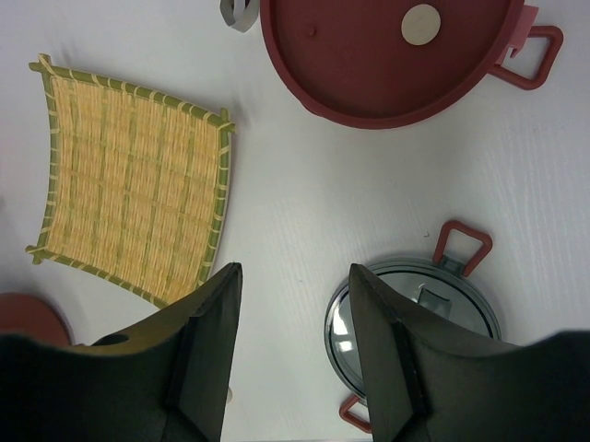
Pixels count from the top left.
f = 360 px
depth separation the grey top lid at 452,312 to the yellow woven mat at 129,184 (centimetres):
8.2
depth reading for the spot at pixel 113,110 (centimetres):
34.5
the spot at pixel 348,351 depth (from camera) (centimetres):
32.4
